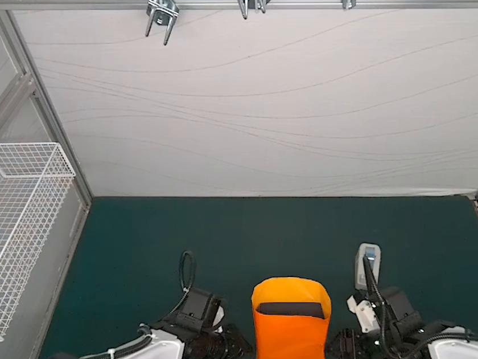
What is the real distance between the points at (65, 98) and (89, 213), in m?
0.339
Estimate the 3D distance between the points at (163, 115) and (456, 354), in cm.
84.9
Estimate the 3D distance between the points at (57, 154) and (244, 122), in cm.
47.7
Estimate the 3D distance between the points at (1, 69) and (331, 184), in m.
0.859
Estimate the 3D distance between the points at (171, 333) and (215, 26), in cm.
64.3
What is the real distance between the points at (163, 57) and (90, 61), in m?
0.166
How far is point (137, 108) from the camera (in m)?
1.044
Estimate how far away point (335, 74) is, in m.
0.979
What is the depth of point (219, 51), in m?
0.930
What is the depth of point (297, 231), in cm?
120.0
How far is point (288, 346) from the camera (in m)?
0.843
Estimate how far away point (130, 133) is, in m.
1.105
